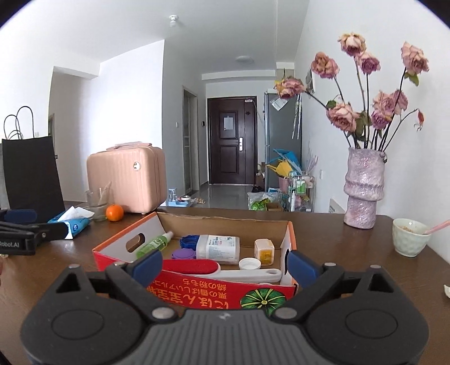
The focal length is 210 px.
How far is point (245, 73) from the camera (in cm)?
402.3
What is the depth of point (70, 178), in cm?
328.9
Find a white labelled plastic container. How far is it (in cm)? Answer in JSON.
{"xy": [218, 248], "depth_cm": 39.2}
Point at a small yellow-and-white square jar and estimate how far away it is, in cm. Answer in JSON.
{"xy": [264, 252], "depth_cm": 38.8}
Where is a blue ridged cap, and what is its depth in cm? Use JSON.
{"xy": [188, 241], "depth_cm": 46.8}
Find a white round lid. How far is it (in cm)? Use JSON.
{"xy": [249, 263], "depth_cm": 38.0}
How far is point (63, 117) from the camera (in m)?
2.97
